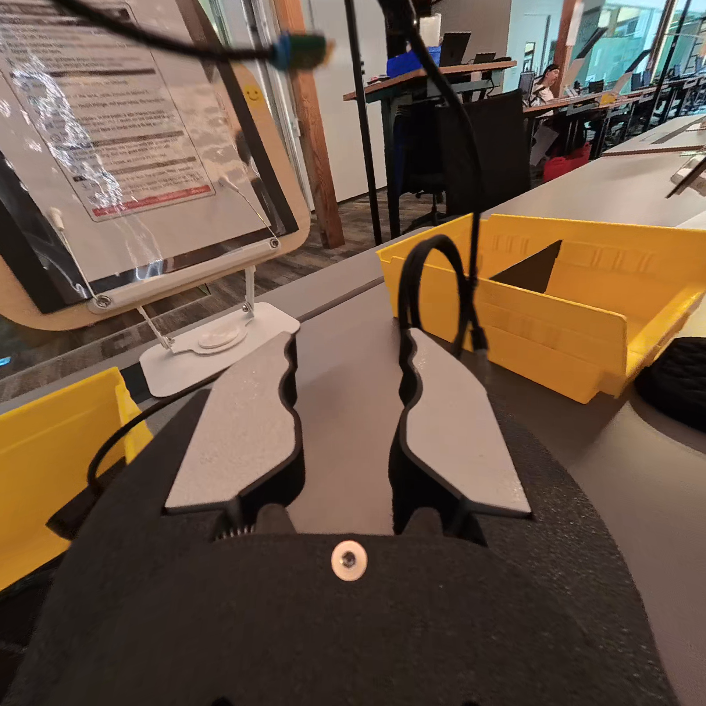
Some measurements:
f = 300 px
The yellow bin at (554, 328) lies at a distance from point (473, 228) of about 11.3 cm.
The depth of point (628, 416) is 25.9 cm.
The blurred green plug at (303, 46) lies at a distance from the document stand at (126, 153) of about 25.0 cm.
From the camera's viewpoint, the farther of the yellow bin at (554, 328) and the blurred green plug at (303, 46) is the yellow bin.
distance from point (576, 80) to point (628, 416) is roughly 660.5 cm
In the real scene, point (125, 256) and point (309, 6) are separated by 572.4 cm, point to point.
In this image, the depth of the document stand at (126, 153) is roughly 30.5 cm.
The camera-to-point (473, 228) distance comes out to 22.3 cm.
